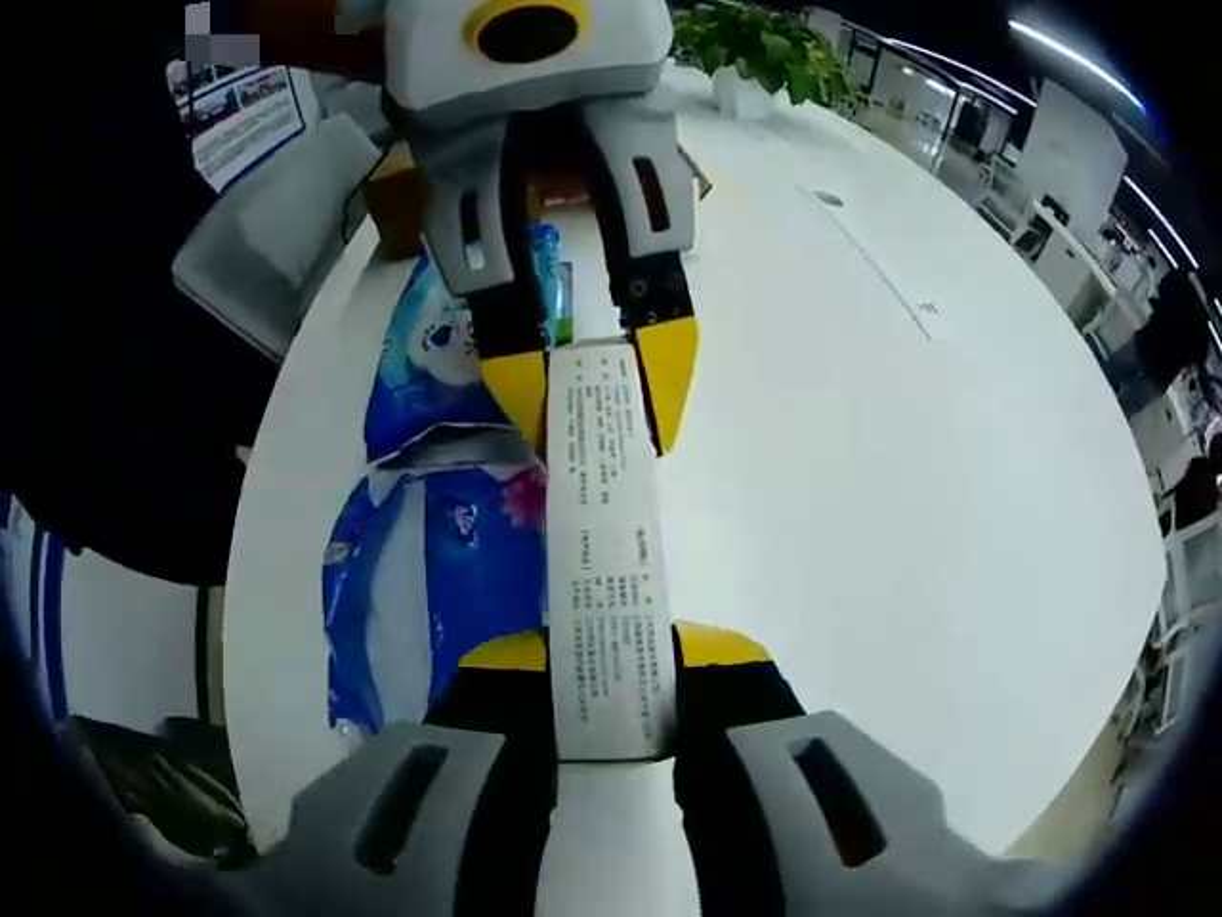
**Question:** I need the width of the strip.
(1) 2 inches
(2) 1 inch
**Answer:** 2

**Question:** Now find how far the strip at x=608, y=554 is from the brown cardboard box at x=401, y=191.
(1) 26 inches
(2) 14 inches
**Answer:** 2

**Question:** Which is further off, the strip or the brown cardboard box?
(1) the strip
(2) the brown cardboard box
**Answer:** 2

